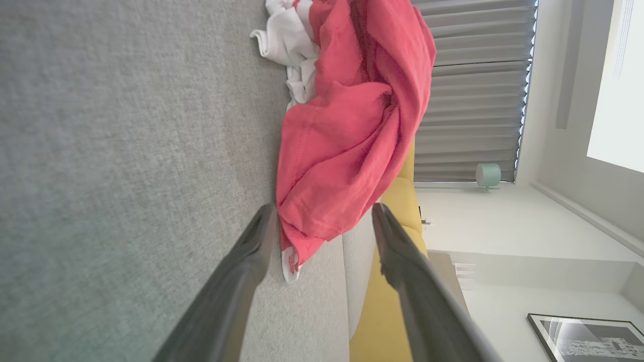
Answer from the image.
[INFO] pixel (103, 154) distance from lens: 3.4 inches
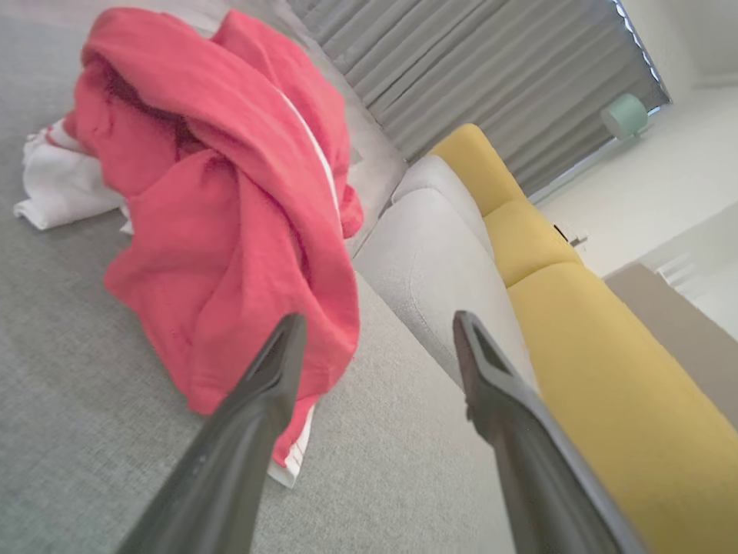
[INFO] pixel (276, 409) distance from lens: 3.0 inches
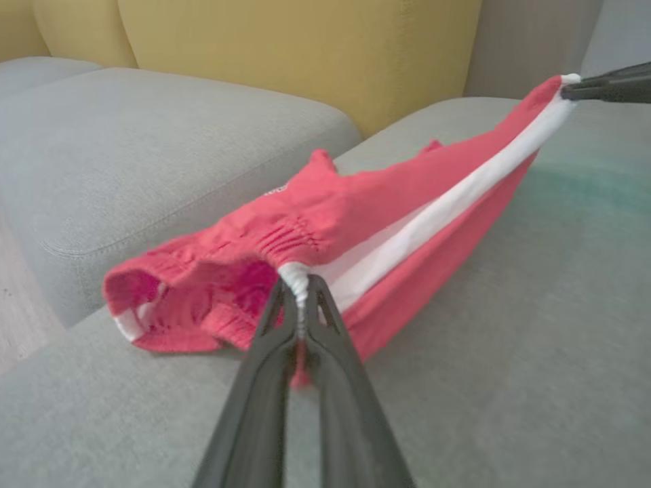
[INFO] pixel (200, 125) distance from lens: 20.9 inches
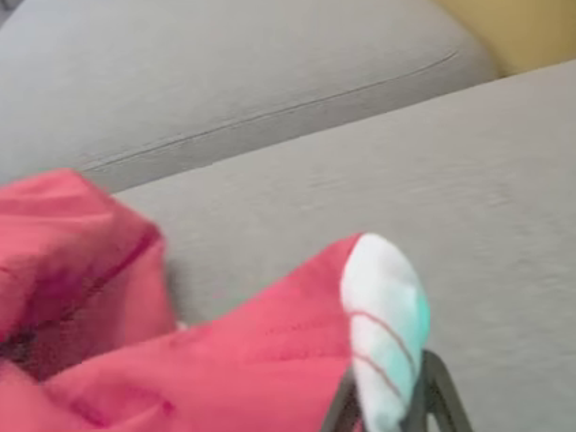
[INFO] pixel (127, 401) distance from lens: 5.5 inches
